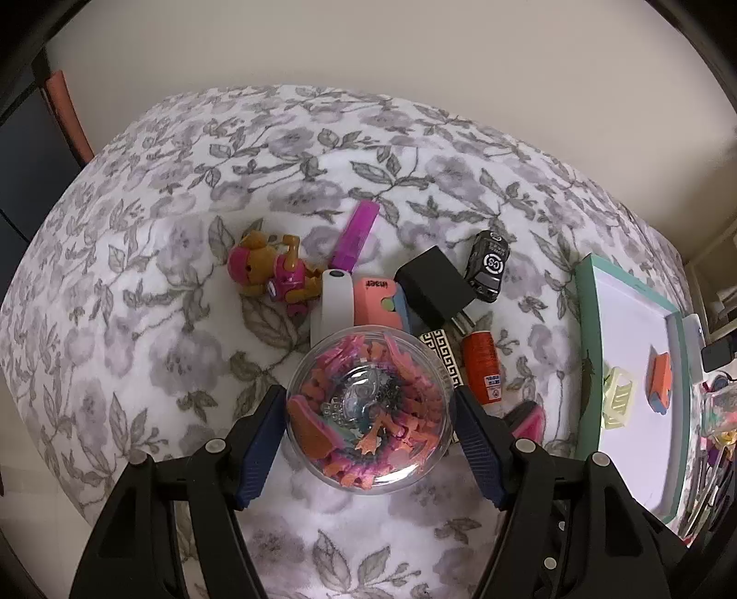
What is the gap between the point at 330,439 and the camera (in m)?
0.094

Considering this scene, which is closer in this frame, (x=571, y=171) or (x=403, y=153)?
(x=403, y=153)

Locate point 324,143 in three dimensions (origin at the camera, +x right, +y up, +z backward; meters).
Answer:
(-0.051, 0.208, -0.292)

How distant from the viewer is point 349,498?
0.158m

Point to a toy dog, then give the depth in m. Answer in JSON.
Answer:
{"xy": [271, 276], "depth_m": 0.192}

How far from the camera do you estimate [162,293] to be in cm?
20.4

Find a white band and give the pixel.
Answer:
[335, 304]

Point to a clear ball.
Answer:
(368,410)

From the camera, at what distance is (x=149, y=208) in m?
0.245

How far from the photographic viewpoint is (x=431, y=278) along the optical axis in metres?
0.194

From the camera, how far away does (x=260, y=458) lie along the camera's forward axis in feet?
0.258

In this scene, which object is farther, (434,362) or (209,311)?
(209,311)

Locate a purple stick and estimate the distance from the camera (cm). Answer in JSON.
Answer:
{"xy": [354, 236], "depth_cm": 22.7}

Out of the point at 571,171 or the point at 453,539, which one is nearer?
the point at 453,539

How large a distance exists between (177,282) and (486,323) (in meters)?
0.267

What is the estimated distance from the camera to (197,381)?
0.180 meters

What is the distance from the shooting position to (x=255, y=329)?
0.199 m

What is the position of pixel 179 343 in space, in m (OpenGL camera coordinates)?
(-0.149, -0.022, -0.189)

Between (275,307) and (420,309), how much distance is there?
0.357 ft

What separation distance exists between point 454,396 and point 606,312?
0.255m

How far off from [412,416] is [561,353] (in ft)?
0.612
